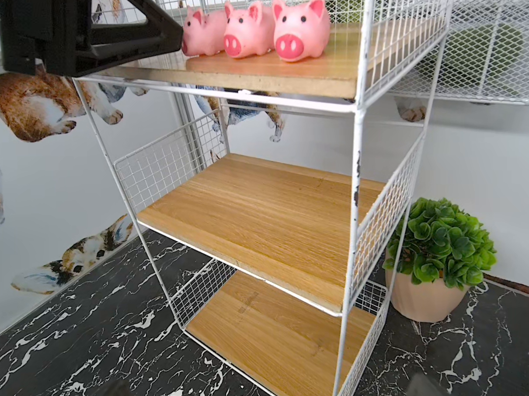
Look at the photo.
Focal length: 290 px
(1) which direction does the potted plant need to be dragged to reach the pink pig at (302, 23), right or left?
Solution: left
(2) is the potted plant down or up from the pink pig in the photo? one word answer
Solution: down
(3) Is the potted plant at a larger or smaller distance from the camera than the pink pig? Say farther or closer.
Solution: farther
